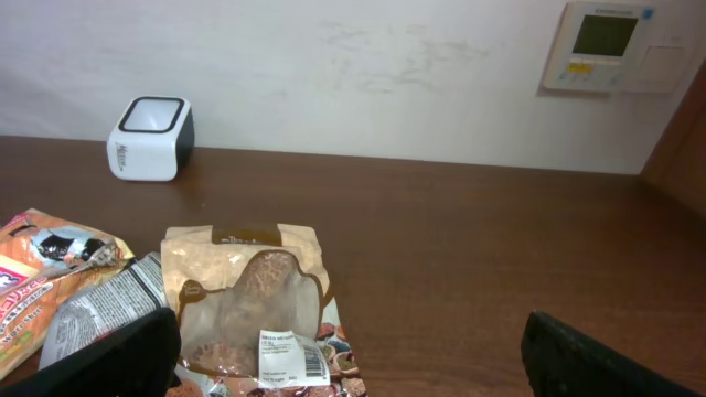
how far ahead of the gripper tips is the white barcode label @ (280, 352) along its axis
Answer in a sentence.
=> For the fingertips to be even with the white barcode label @ (280, 352), the arm must advance 108 mm.
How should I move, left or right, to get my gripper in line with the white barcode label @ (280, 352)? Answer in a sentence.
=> The lateral correction needed for the white barcode label @ (280, 352) is to the left.
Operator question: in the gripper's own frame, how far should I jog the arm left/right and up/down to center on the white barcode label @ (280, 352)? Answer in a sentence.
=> To line the gripper up with the white barcode label @ (280, 352) in its own frame, it should move 49 mm left and 130 mm down.
